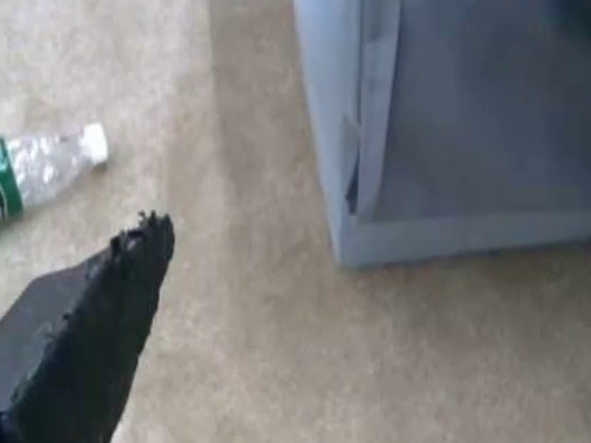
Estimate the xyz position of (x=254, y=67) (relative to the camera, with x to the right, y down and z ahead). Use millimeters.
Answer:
(-54, -159, 755)

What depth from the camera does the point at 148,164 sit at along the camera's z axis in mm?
658

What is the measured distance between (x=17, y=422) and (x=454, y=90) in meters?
0.311

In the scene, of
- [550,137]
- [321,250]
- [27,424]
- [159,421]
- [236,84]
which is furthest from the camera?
[236,84]

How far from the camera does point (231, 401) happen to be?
48.8 centimetres

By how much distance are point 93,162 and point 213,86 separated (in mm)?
177

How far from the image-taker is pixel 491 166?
1.226ft

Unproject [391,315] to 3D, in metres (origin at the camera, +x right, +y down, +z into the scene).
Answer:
(0.097, 0.070, 0.530)

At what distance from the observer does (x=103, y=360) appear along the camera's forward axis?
9.5 centimetres

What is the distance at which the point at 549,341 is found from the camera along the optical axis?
19.81 inches

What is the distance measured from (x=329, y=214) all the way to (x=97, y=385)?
49.1cm

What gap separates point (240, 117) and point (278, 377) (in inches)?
11.48

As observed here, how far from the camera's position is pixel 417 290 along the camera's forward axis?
1.782 ft

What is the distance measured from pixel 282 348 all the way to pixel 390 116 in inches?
9.48

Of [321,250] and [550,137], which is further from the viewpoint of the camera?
[321,250]

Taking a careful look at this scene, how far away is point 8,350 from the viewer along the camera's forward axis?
82 mm

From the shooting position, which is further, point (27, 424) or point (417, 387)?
point (417, 387)

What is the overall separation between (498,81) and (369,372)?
24.1 cm

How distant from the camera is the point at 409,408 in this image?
18.74 inches

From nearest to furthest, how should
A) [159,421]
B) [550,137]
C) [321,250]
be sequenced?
[550,137] → [159,421] → [321,250]

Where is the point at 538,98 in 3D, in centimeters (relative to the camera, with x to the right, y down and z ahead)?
(16.7, -6.4, 35.7)

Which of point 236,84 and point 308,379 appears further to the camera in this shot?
point 236,84

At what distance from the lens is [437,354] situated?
0.503m
